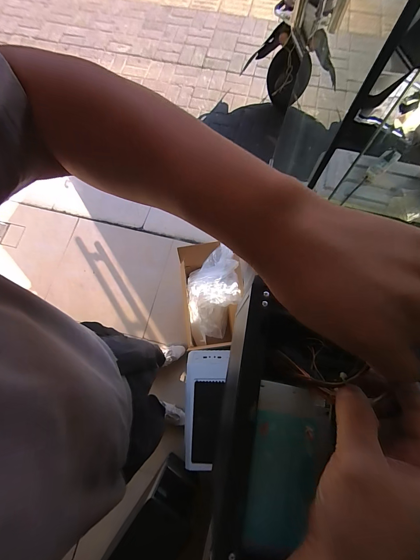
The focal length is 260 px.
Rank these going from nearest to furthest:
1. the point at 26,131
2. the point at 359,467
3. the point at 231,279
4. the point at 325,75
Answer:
the point at 359,467 → the point at 26,131 → the point at 231,279 → the point at 325,75

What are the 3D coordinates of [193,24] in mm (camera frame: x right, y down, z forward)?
(-107, -1687, 1830)

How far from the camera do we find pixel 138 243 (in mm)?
1455

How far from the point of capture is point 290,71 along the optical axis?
4.459 feet

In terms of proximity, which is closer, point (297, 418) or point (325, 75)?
point (297, 418)

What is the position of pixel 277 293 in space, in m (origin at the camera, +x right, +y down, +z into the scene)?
(0.043, 0.009, 0.164)

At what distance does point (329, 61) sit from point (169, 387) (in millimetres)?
2037

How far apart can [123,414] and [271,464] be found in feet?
0.90

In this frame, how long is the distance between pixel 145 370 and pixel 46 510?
17.05 inches

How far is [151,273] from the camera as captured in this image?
1409 millimetres

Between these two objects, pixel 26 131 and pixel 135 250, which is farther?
pixel 135 250

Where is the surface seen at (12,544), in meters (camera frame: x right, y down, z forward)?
(-0.134, 0.181, 0.162)

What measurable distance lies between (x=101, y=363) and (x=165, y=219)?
47.56 inches

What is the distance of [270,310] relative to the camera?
0.24 metres

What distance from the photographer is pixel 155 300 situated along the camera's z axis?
4.499 ft

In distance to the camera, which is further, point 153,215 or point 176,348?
point 153,215

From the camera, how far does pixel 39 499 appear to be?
19.0cm

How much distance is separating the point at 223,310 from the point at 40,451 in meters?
0.90

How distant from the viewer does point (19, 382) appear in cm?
20.7

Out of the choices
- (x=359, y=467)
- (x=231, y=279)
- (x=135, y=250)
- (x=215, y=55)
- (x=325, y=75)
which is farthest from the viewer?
(x=215, y=55)

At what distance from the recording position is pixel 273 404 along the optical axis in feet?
0.73

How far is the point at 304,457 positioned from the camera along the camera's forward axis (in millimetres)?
208

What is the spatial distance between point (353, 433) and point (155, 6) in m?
2.71
